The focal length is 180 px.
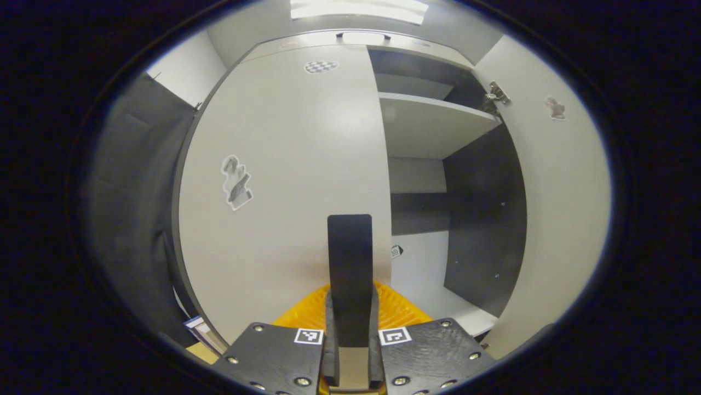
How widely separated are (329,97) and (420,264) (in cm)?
51.8

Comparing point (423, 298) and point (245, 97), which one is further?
point (423, 298)

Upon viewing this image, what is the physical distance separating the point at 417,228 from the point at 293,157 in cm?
42.7

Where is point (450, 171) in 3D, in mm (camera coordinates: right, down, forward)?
(301, -96, 452)

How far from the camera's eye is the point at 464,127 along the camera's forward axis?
27.5 centimetres

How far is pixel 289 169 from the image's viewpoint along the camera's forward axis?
0.513 feet

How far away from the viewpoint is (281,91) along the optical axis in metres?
0.173

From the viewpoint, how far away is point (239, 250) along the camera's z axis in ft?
0.475

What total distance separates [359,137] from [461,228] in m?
0.409

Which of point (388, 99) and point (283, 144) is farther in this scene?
point (388, 99)

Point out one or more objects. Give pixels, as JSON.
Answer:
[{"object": "hinge", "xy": [495, 97]}]

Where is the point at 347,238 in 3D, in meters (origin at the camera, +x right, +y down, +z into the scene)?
(-0.001, 0.030, 0.119)

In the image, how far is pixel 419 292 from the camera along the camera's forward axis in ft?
1.481

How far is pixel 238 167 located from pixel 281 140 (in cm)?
5.7

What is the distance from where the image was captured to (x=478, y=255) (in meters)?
0.315

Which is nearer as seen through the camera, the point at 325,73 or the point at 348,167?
the point at 348,167

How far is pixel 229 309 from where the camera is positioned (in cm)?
13.4

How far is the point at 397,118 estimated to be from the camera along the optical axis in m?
0.272
